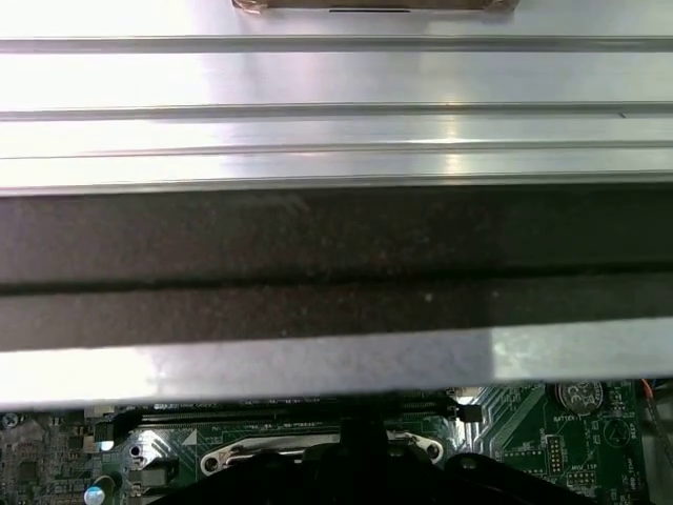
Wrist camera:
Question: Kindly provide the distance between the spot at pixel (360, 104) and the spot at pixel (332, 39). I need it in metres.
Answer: 0.039

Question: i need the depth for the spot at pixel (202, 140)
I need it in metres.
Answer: 0.215

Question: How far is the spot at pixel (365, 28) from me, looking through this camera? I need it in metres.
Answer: 0.228

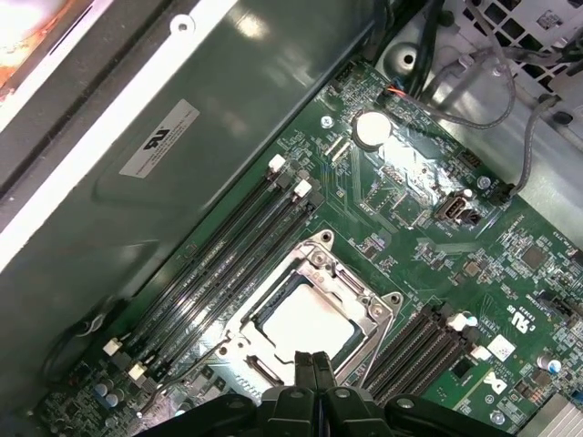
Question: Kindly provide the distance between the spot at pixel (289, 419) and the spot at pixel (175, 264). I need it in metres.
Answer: 0.152

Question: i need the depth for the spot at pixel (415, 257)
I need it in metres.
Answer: 0.217

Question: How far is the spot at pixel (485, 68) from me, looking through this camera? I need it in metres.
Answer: 0.228

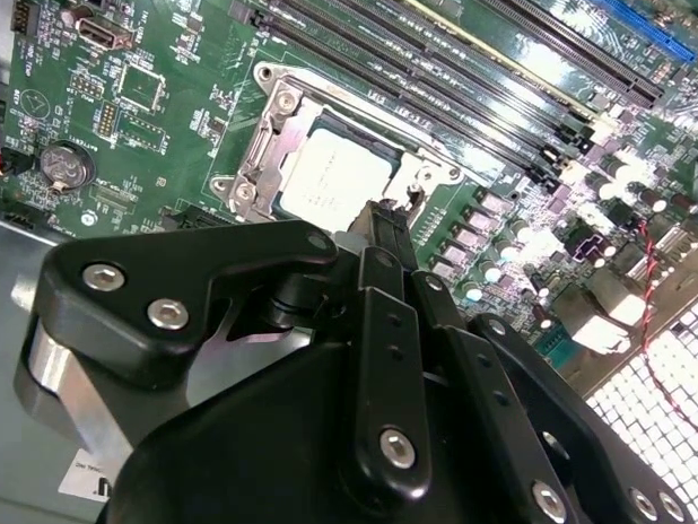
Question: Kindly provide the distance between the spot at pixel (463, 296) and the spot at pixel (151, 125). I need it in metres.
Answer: 0.175

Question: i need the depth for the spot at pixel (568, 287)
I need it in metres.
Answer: 0.238

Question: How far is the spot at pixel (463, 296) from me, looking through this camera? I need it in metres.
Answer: 0.242

